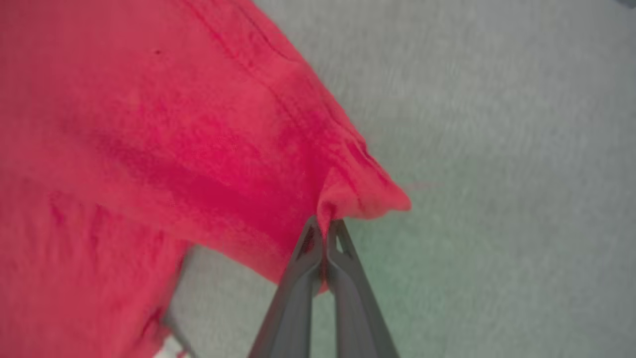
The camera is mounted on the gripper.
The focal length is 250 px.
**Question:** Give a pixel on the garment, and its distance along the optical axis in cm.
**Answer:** 164,148, 15.5 centimeters

